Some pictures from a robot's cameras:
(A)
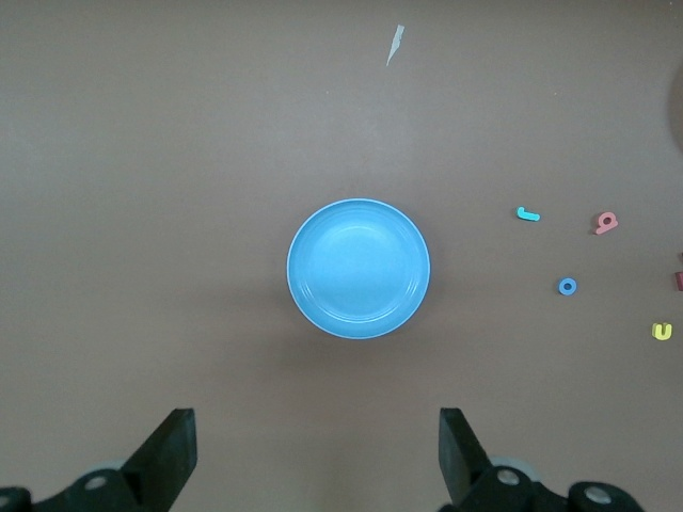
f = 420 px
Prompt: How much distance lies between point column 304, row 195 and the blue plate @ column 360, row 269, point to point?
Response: My estimate is 13.0cm.

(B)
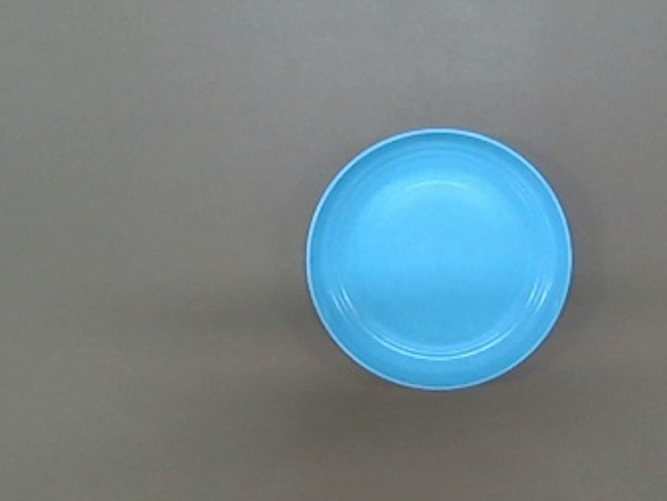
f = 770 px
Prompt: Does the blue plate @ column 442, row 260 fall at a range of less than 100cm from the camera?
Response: yes

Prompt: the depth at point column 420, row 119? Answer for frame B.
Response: The camera is 57.5cm from point column 420, row 119.

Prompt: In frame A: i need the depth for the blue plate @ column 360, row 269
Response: I'd estimate 58.9cm.

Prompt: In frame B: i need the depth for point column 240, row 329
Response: It's about 61.7cm away.

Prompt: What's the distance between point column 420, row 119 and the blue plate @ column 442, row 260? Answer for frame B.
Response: Just about 10.8cm.

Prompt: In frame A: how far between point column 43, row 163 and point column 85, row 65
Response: Somewhere around 14.9cm.

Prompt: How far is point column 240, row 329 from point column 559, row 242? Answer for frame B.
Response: approx 25.7cm

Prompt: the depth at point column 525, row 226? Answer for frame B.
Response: Estimated at 57.0cm.

